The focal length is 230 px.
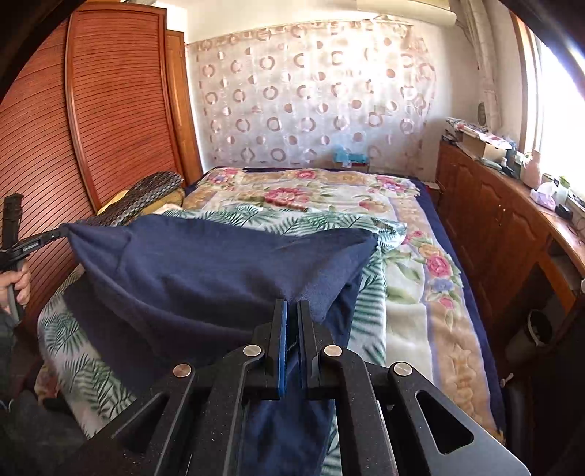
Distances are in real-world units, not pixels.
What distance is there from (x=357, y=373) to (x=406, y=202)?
1154 mm

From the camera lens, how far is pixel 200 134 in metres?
2.028

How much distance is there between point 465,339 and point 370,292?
1.362 feet

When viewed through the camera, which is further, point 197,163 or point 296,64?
point 197,163

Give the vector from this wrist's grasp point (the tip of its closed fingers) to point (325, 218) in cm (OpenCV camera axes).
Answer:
(6.4, -9.5, 29.8)

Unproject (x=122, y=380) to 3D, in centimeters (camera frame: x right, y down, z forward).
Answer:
(-14.5, 11.3, 12.9)

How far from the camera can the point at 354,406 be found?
0.161ft

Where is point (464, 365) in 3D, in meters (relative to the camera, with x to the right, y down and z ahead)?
(0.411, 0.276, 0.366)

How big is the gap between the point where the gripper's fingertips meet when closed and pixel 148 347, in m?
0.134

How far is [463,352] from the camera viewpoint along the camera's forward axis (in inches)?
15.46

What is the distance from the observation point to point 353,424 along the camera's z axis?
4.3 centimetres

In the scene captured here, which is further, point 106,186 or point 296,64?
point 296,64

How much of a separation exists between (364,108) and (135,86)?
1692 mm

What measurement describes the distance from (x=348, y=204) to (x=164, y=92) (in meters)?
1.273

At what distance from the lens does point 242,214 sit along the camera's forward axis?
45.5 centimetres

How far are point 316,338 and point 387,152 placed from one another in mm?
2035

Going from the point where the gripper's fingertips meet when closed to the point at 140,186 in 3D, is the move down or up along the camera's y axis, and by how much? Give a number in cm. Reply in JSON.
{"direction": "up", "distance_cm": 21.0}

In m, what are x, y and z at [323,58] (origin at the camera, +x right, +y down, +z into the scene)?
(0.267, -1.579, 1.375)

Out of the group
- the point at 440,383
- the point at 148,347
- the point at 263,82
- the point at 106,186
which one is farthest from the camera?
the point at 263,82

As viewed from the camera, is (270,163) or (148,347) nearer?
(148,347)

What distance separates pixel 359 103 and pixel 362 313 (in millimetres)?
1902

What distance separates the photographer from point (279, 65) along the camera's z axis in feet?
4.845

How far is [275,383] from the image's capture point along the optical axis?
0.208 ft

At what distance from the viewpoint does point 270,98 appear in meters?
1.685

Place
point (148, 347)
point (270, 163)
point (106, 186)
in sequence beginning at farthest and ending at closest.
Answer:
point (270, 163), point (106, 186), point (148, 347)

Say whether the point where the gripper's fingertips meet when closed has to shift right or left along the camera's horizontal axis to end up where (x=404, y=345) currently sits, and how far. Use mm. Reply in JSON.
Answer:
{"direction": "right", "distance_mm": 260}

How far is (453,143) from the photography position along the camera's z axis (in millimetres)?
1335
